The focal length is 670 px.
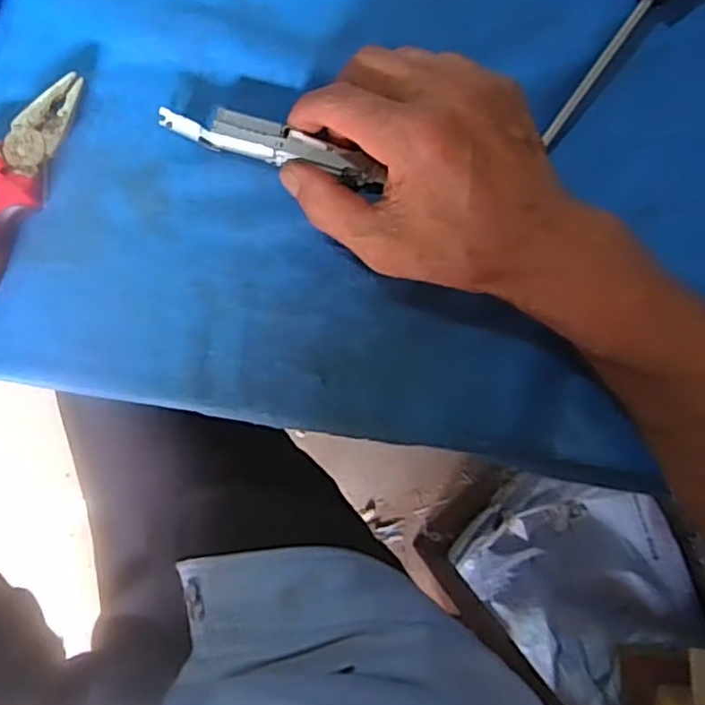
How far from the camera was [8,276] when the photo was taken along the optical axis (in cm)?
31.7

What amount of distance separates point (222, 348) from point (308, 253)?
6.5cm

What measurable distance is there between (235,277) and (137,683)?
0.314 m

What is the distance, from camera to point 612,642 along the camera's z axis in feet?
3.382

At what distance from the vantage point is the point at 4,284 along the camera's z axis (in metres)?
0.317

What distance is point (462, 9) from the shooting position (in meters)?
0.343

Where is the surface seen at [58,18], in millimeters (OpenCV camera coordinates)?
(-156, -178, 308)

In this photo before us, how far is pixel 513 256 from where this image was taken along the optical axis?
300 mm

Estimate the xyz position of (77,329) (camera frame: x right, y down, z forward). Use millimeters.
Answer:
(-142, -13, 325)

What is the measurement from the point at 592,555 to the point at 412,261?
2.719ft

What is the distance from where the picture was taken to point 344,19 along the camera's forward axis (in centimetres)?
33.2

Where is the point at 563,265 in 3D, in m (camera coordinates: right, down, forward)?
(0.087, -0.041, 0.305)

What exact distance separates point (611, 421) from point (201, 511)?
10.69 inches

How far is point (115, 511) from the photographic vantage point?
49.8cm

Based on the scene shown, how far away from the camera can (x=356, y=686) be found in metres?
0.422

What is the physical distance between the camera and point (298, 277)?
0.337 m
